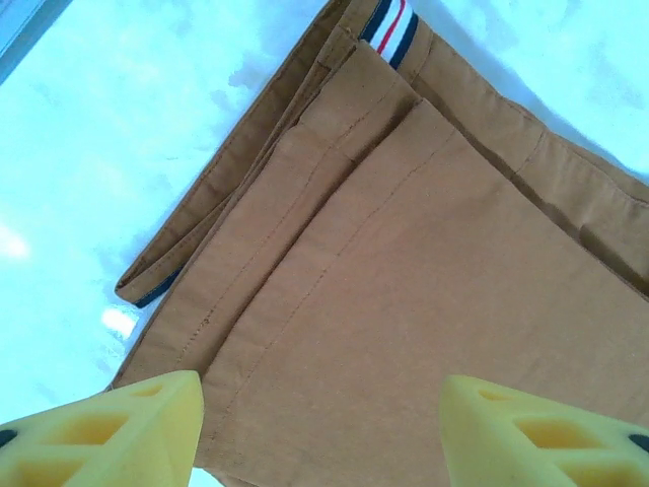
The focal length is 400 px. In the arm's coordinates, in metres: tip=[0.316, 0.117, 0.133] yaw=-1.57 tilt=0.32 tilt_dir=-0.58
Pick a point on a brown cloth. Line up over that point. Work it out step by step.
Brown cloth: pixel (383, 232)
Where the gripper would land: (281, 277)
Offset right in the image ≈ 0.052 m
Offset up in the image ≈ 0.021 m
Image right, in the arm's axes = (cos(yaw), sin(yaw)) = (cos(-1.57), sin(-1.57)) = (0.001, -1.000)
Image up, in the arm's axes = (-sin(yaw), cos(yaw)) = (1.000, 0.001)
Move = offset right × image right + offset up × image up = 0.052 × (0.001, -1.000) + 0.021 × (1.000, 0.001) = (0.021, -0.052) m
New position = tip + move = (0.316, 0.117) + (0.021, -0.052) = (0.337, 0.065) m
Length of the move = √(0.021² + (-0.052)²) = 0.056 m
Lined up before the move (within 0.02 m)? 0.056 ≥ 0.02, so no
